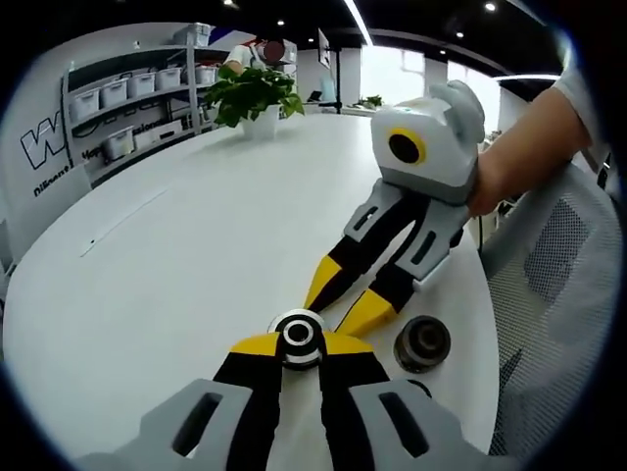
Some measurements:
Prompt: Which is nearer to the camera, would you say: the spot at pixel x=278, y=90 or the spot at pixel x=256, y=200?
Response: The spot at pixel x=256, y=200.

Prompt: For this image, is the spot at pixel x=161, y=159 less than 40 centimeters away from the camera? (yes/no)
Response: No.

Prompt: Verify: the spot at pixel x=431, y=262 has smaller depth from the camera than the spot at pixel x=159, y=232. (yes/no)
Response: Yes.

Prompt: Tell me the distance from the viewpoint to the spot at pixel x=167, y=236. In cm, please.
Response: 23.4 centimeters.

Prompt: How far from the camera would you say the spot at pixel x=271, y=112 is in cm?
Response: 63.8 centimeters.

Prompt: Let me check the distance from the spot at pixel x=159, y=232 to the spot at pixel x=431, y=262. In cm, please.
Response: 32.2 centimeters.

